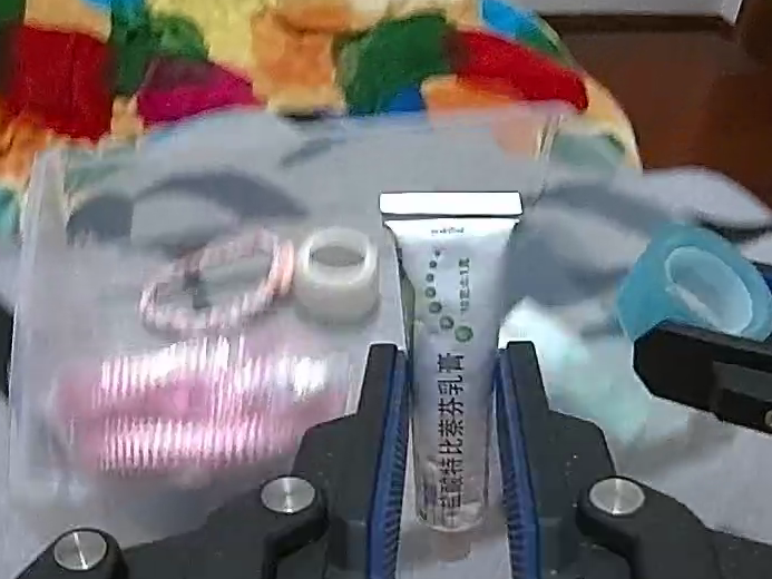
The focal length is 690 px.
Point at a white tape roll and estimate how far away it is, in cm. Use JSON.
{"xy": [334, 264], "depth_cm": 30.5}
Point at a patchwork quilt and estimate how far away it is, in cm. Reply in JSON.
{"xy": [94, 28], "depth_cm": 64.6}
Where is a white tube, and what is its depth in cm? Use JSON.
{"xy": [452, 239], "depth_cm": 11.4}
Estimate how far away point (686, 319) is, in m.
0.150
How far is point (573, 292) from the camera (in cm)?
33.9
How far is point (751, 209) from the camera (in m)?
0.427
